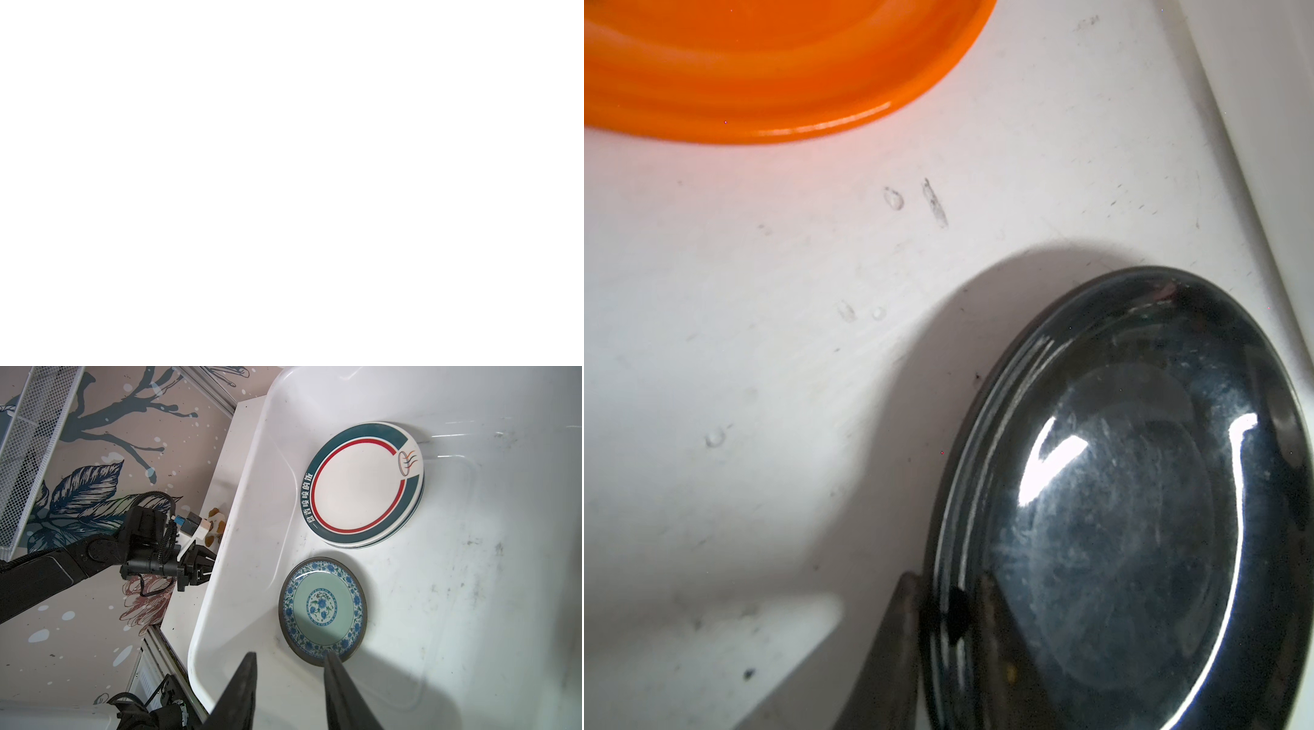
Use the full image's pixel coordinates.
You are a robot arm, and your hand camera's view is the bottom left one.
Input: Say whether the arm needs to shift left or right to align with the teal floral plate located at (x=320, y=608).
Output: Right.
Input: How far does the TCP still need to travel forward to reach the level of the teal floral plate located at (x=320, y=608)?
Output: Roughly 189 millimetres.
